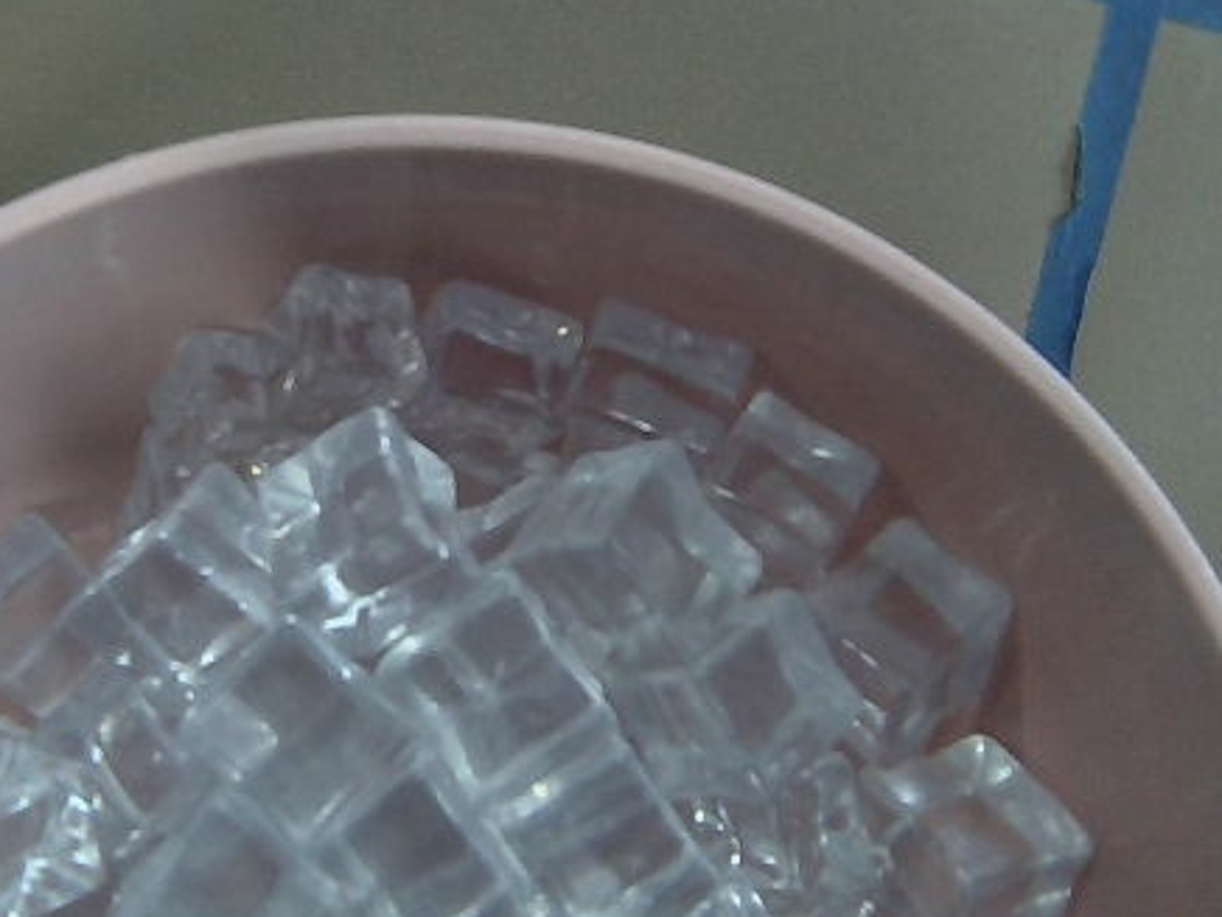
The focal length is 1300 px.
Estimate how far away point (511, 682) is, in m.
0.175
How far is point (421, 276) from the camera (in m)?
0.179
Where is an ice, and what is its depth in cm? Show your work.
Location: (917, 621)
Edges: (845, 567), (965, 708)
Span in pixels = √((965 − 845)² + (708 − 567)²) = 185 px
Real span ≈ 2.5 cm
Distance from the camera = focal length × real span / span in pixels = 1300 × 2.5 / 185 = 17.6 cm
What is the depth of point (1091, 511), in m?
0.147
